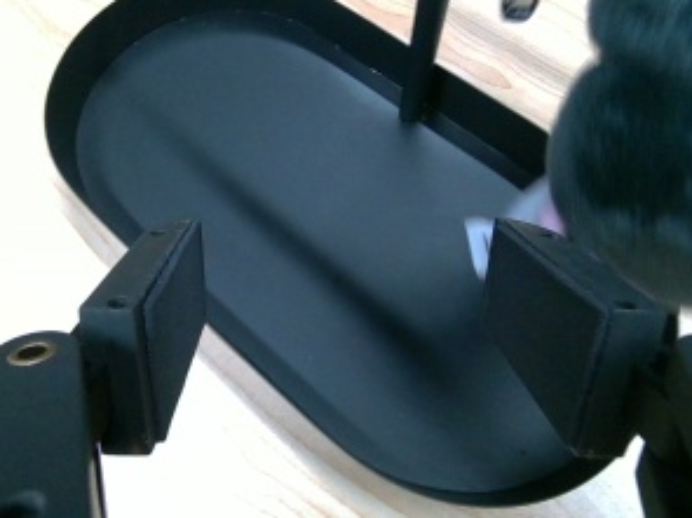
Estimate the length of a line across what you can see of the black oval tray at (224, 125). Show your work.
Actual span: about 15.6 cm
Edges: (242, 354), (484, 99)
Span in the image = sqrt((484 - 242)^2 + (354 - 99)^2) = 352 px
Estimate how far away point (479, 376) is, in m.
0.21
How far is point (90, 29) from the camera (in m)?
0.26
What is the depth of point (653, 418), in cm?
6.7
